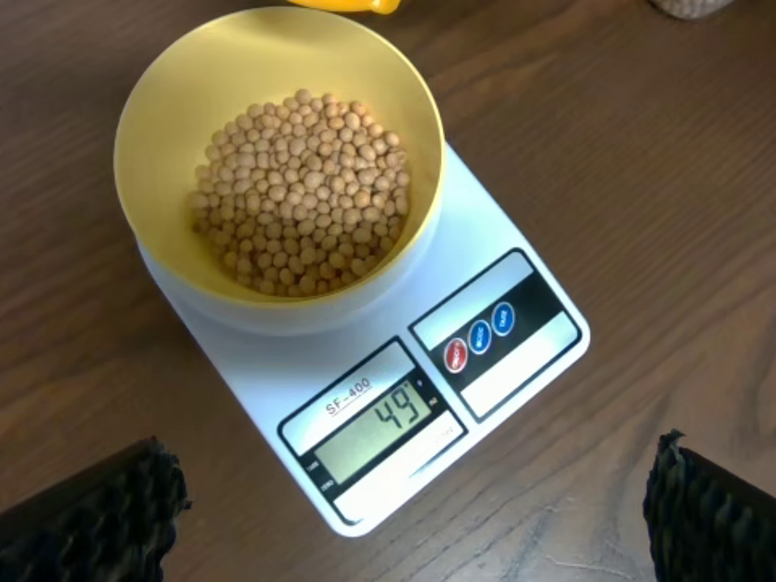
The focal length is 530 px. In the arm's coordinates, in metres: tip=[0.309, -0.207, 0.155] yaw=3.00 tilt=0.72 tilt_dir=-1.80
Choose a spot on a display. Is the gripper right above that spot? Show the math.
Display: pixel (385, 424)
Spot straight below the gripper: (391, 450)
Offset right in the image: about -0.003 m
Offset up in the image: about 0.011 m
Image right, in the arm's axes = (cos(yaw), sin(yaw)) = (cos(3.00), sin(3.00)) = (-0.990, 0.141)
Image up, in the arm's axes = (-sin(yaw), cos(yaw)) = (-0.141, -0.990)
Move = offset right * image right + offset up * image up = -0.003 * (-0.990, 0.141) + 0.011 * (-0.141, -0.990) = (0.001, -0.011) m
New position = tip + move = (0.309, -0.207) + (0.001, -0.011) = (0.310, -0.218) m
Distance to move = sqrt(0.001^2 + (-0.011)^2) = 0.011 m
Lined up (within 0.02 m)? 0.011 < 0.02, so yes
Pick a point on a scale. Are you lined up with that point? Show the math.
Scale: pixel (529, 380)
Spot straight below the gripper: (391, 450)
Offset right in the image: about 0.064 m
Offset up in the image: about 0.031 m
Image right, in the arm's axes = (cos(yaw), sin(yaw)) = (cos(3.00), sin(3.00)) = (-0.990, 0.141)
Image up, in the arm's axes = (-sin(yaw), cos(yaw)) = (-0.141, -0.990)
Move = offset right * image right + offset up * image up = 0.064 * (-0.990, 0.141) + 0.031 * (-0.141, -0.990) = (-0.068, -0.022) m
New position = tip + move = (0.309, -0.207) + (-0.068, -0.022) = (0.241, -0.229) m
Distance to move = sqrt((-0.068)^2 + (-0.022)^2) = 0.071 m
Lined up (within 0.02 m)? 0.071 >= 0.02, so no
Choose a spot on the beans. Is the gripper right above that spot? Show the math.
Beans: pixel (304, 194)
Spot straight below the gripper: (391, 450)
Offset right in the image: about -0.040 m
Offset up in the image: about 0.104 m
Image right, in the arm's axes = (cos(yaw), sin(yaw)) = (cos(3.00), sin(3.00)) = (-0.990, 0.141)
Image up, in the arm's axes = (-sin(yaw), cos(yaw)) = (-0.141, -0.990)
Move = offset right * image right + offset up * image up = -0.040 * (-0.990, 0.141) + 0.104 * (-0.141, -0.990) = (0.025, -0.109) m
New position = tip + move = (0.309, -0.207) + (0.025, -0.109) = (0.334, -0.316) m
Distance to move = sqrt(0.025^2 + (-0.109)^2) = 0.112 m
Lined up (within 0.02 m)? 0.112 >= 0.02, so no
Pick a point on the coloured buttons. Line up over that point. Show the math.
Coloured buttons: pixel (480, 338)
Spot straight below the gripper: (391, 450)
Offset right in the image: about 0.041 m
Offset up in the image: about 0.050 m
Image right, in the arm's axes = (cos(yaw), sin(yaw)) = (cos(3.00), sin(3.00)) = (-0.990, 0.141)
Image up, in the arm's axes = (-sin(yaw), cos(yaw)) = (-0.141, -0.990)
Move = offset right * image right + offset up * image up = 0.041 * (-0.990, 0.141) + 0.050 * (-0.141, -0.990) = (-0.048, -0.044) m
New position = tip + move = (0.309, -0.207) + (-0.048, -0.044) = (0.261, -0.251) m
Distance to move = sqrt((-0.048)^2 + (-0.044)^2) = 0.065 m
Lined up before moving (within 0.02 m)? 0.065 >= 0.02, so no
